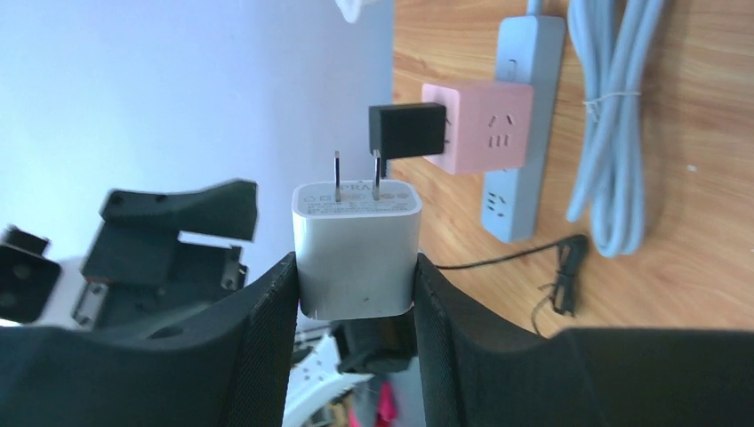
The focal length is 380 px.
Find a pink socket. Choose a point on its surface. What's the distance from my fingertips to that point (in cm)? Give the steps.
Where the fingertips would meet: at (358, 261), depth ≈ 14.9 cm
Pink socket: at (480, 124), depth ≈ 25.9 cm
Ahead = object depth − fingertip depth = 25.9 − 14.9 = 11.0 cm
Right of the fingertips ≈ 7.9 cm
Down from the fingertips ≈ -7.8 cm
Straight-line distance = √(ahead² + right² + down²) = √(11.0² + 7.9² + (-7.8)²) = 15.6 cm
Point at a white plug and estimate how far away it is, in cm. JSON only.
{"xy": [356, 231], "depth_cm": 11.7}
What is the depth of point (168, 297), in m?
0.254
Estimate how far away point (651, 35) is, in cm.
19.2
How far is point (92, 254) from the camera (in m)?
0.243
